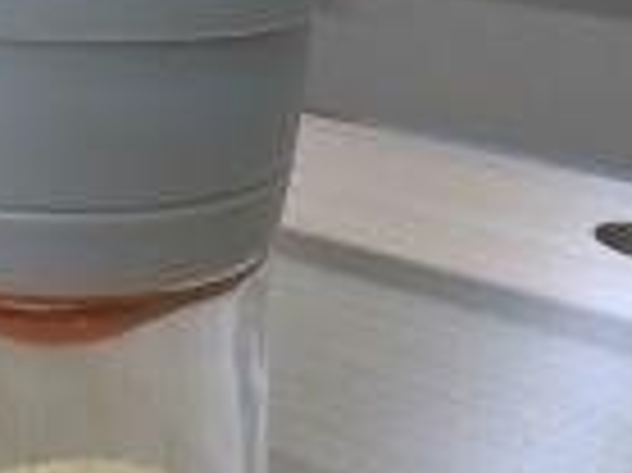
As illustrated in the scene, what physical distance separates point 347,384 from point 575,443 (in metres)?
0.069

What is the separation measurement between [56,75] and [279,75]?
0.083 feet

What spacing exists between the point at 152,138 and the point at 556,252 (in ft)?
1.186

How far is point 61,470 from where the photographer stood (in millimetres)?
115

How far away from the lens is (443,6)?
69.31 inches

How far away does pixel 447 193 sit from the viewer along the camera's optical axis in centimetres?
50.2

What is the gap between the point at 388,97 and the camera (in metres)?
1.853

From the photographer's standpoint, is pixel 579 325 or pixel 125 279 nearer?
pixel 125 279

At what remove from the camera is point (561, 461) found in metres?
0.289

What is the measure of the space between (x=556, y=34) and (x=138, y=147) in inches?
65.06

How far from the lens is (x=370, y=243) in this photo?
43.0cm

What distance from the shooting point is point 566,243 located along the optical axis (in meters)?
0.457

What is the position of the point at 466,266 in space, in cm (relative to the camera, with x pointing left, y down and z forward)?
(-6.0, 1.3, 41.7)

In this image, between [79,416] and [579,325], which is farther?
[579,325]

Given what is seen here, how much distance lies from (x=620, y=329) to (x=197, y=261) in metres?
0.296

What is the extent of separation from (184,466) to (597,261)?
13.63 inches

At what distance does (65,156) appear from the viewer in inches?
3.94

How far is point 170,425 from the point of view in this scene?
0.392ft

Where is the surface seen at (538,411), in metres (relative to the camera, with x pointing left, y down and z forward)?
(-0.067, 0.055, 0.313)

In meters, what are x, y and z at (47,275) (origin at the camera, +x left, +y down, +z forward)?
(0.029, 0.004, 0.104)
